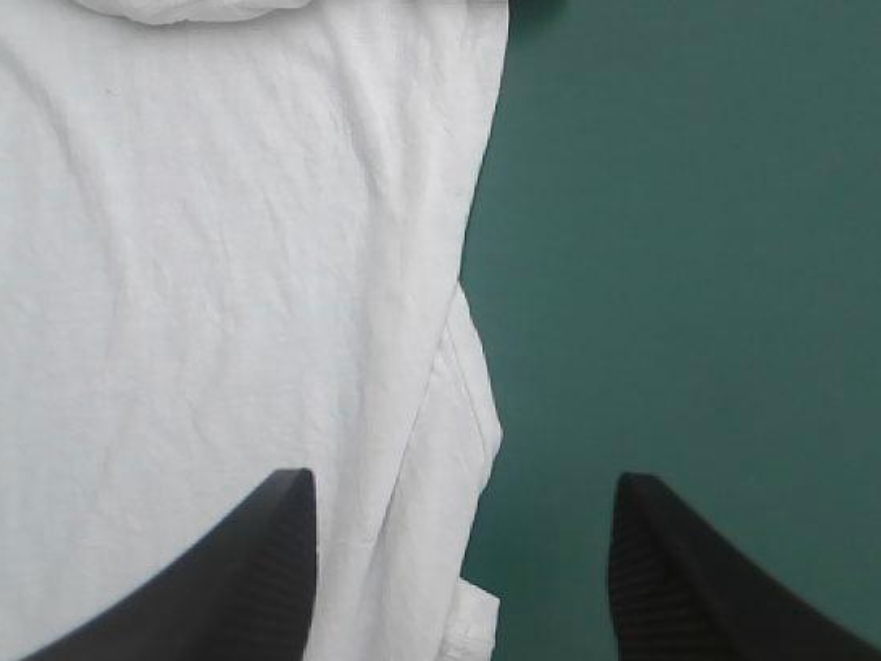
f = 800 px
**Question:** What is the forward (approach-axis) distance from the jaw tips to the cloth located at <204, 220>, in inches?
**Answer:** 10.2 inches

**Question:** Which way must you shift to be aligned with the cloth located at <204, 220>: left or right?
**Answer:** Left

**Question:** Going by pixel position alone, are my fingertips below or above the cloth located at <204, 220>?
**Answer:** Below

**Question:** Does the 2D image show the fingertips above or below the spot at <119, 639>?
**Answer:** Above

